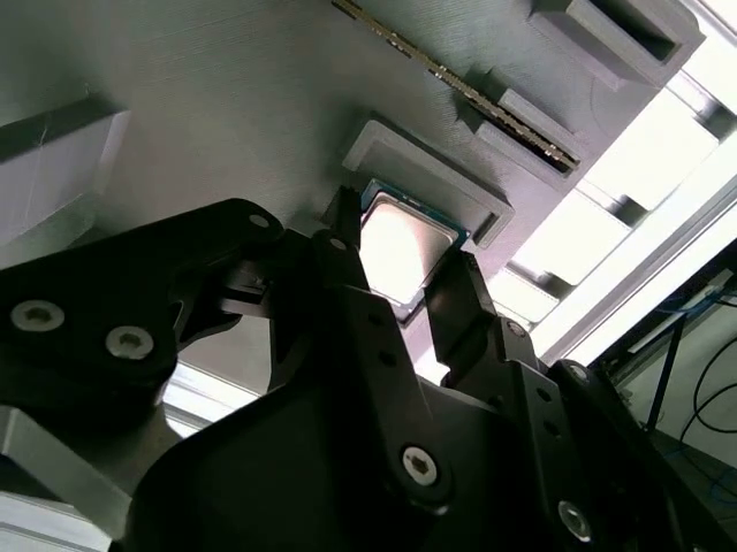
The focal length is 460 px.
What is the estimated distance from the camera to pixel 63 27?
13.5cm

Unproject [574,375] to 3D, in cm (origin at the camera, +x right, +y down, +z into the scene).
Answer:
(5.1, 2.5, 11.2)

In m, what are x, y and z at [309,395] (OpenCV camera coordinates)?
(-0.010, 0.020, 0.075)

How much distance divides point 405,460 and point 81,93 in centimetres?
15.3

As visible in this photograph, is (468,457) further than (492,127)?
No

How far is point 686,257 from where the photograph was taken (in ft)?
0.592

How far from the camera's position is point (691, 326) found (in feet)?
3.478

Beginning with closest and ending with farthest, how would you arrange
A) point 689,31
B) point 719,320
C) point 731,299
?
point 689,31 < point 731,299 < point 719,320

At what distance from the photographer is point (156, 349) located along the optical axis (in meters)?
0.067

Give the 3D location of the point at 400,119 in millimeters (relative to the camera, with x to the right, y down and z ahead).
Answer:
(11, -50, 147)

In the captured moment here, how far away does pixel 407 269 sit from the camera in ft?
0.506

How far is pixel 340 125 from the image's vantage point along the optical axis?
149 millimetres

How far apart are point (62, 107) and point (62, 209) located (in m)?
0.038

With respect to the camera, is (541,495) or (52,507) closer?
(541,495)

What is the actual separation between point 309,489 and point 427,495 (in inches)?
0.63

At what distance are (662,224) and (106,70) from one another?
0.203 meters

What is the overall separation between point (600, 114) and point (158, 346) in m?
0.145

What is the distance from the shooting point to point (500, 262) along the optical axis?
0.571ft

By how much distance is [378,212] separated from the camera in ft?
0.469

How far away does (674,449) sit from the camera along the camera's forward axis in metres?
1.327

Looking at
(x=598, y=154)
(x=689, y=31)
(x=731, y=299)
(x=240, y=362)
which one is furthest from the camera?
(x=731, y=299)

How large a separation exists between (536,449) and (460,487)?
0.054ft

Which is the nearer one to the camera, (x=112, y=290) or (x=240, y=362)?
(x=112, y=290)
